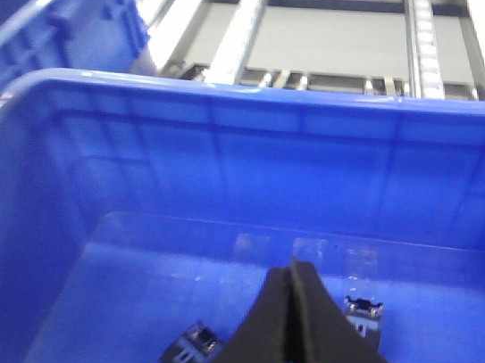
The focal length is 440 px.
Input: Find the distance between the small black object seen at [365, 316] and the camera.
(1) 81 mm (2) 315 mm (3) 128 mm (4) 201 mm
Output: (2) 315 mm
